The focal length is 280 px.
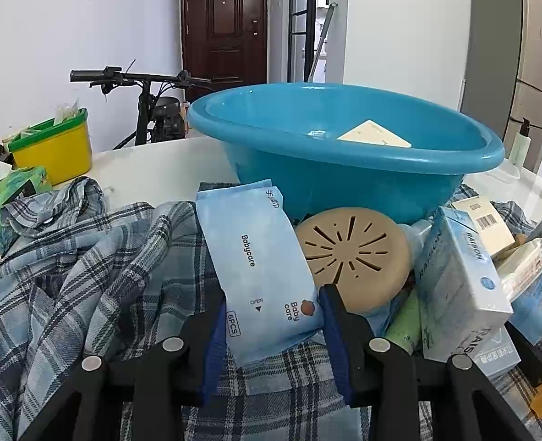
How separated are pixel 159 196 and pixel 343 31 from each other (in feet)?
4.888

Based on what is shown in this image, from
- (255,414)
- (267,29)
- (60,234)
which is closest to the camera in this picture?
(255,414)

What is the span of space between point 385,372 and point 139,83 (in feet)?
2.820

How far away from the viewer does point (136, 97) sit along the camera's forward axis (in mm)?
1626

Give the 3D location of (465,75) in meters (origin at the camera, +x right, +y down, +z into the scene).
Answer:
(1.311, -0.976, 1.371)

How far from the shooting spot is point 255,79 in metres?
3.715

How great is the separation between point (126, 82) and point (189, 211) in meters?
0.679

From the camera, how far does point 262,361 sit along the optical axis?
15.4 centimetres

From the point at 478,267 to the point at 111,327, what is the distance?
200 millimetres

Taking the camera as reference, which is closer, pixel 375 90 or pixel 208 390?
pixel 208 390

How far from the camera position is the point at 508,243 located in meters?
0.156

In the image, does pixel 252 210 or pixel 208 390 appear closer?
pixel 208 390

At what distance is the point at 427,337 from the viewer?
0.133m

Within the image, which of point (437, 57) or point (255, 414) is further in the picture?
point (437, 57)

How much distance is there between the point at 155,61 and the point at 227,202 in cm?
254.4

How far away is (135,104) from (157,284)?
1.874 meters

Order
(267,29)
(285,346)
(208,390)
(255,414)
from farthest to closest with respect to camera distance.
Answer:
(267,29)
(255,414)
(285,346)
(208,390)

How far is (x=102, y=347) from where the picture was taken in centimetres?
12.5

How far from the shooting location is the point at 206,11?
2.996m

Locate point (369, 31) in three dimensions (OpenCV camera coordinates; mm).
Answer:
(542, -1042, 1232)

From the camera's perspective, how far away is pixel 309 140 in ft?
0.535

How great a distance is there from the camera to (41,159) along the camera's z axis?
302 mm

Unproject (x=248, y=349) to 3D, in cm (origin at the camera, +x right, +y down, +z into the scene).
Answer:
(-0.9, 5.1, 10.3)
